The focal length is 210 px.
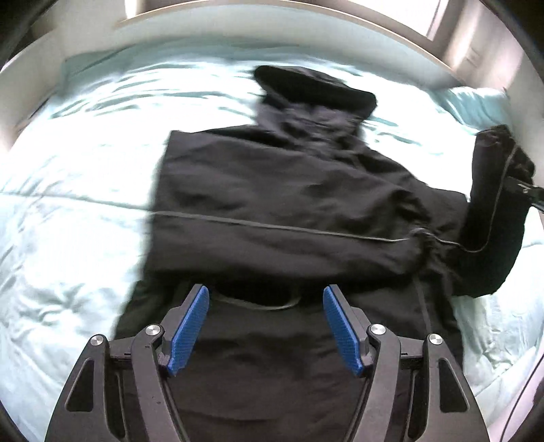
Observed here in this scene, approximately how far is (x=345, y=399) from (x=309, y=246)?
209mm

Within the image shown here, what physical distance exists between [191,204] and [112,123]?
0.351 metres

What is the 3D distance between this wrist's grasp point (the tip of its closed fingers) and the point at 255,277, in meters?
0.106

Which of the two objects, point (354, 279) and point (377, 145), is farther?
point (377, 145)

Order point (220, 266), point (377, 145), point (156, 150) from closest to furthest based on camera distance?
point (220, 266) < point (156, 150) < point (377, 145)

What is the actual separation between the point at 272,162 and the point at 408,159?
0.350 m

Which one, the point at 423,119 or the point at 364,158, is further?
the point at 423,119

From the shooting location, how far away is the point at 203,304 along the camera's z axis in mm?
105

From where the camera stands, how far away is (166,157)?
0.936 ft

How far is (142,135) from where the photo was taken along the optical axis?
1.093 ft

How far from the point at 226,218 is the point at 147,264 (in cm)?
12.0

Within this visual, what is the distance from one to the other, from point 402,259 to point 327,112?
32.5 centimetres

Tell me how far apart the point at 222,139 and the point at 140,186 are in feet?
0.509

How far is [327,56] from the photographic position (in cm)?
48.0

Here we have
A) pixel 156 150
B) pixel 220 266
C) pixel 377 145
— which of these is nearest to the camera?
pixel 220 266

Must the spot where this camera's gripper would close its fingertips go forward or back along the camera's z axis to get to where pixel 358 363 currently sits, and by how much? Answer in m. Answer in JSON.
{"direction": "back", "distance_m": 0.071}

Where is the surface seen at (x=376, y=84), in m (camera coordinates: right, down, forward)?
(0.340, -0.454, 0.474)

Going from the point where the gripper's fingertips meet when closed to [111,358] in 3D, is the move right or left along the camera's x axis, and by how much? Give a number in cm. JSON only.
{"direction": "left", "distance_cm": 6.4}

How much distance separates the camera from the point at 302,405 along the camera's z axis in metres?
0.176

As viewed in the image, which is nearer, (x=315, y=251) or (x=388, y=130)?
(x=315, y=251)

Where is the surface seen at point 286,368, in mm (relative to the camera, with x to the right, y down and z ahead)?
(22, 160, 201)

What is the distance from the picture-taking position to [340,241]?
266 millimetres

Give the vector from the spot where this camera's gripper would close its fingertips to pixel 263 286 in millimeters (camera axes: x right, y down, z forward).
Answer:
(-5, 33, 110)

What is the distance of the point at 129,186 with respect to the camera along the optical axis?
0.289 meters

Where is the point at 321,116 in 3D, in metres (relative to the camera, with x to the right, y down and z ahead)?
(0.110, -0.233, 0.377)

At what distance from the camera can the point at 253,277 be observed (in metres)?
0.234

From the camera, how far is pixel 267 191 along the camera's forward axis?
286 mm
